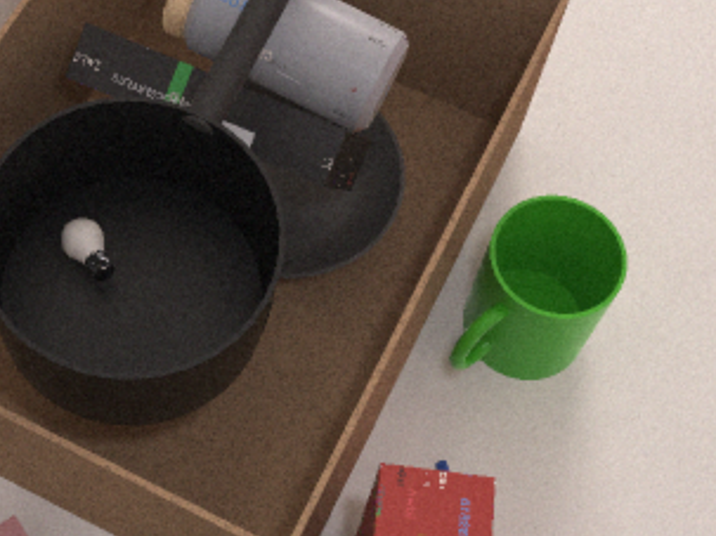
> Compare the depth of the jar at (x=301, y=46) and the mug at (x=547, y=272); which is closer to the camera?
The nearer one is the jar.
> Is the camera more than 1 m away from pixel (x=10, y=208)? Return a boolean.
false
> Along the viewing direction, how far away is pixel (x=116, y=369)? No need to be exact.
Close to 0.77 m.
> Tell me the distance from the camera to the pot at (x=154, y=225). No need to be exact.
0.81 m or so.
